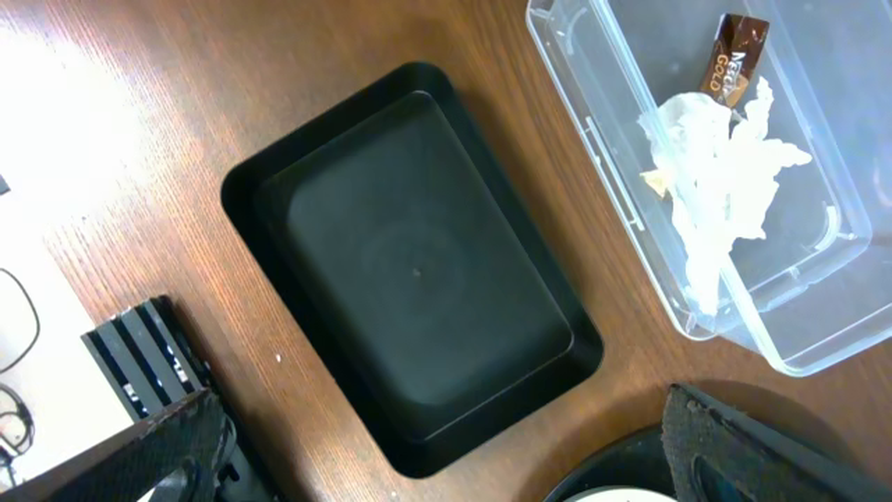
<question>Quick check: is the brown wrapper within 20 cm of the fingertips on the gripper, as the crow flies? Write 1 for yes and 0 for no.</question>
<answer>0</answer>
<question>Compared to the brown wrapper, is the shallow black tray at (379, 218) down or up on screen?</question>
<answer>Down.</answer>
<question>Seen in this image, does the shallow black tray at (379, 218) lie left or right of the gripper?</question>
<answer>Left.</answer>
